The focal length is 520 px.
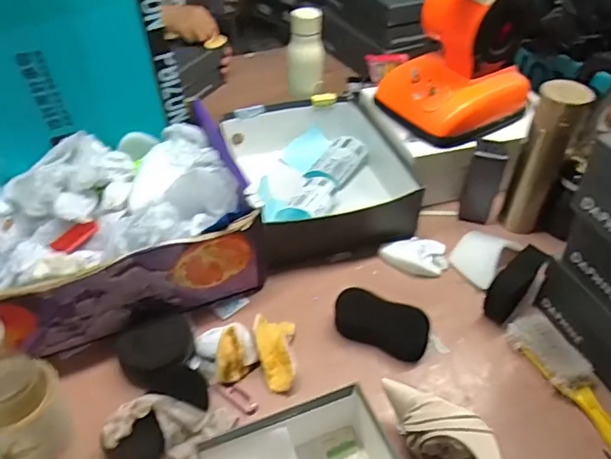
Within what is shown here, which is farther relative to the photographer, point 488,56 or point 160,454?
point 488,56

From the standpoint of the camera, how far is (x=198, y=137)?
2.646ft

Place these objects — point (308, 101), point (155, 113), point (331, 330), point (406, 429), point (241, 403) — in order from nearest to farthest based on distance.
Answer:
1. point (406, 429)
2. point (241, 403)
3. point (331, 330)
4. point (155, 113)
5. point (308, 101)

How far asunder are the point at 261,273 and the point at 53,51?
0.407 m

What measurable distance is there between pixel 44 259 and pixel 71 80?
0.264 m

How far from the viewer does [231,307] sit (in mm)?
734

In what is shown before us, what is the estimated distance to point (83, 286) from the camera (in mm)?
606

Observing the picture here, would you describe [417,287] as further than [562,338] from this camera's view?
Yes

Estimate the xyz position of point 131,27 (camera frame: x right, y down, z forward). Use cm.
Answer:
(-24.0, -27.9, 72.5)

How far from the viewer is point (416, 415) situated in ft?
1.803

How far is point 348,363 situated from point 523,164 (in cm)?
39.5

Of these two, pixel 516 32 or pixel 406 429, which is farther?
pixel 516 32

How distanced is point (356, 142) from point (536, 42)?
0.409m

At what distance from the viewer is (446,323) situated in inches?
27.91

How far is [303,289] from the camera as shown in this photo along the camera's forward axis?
2.490 ft

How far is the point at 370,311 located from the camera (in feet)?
2.252

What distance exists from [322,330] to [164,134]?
39.6cm

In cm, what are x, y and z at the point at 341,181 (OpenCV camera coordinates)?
(6.3, -8.2, 90.4)

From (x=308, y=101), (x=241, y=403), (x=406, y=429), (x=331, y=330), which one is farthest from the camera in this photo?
(x=308, y=101)

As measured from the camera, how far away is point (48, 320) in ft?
1.984

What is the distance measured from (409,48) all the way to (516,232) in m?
0.444

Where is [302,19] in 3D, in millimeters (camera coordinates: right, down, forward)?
(-5, -363, 906)

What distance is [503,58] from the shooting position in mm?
844
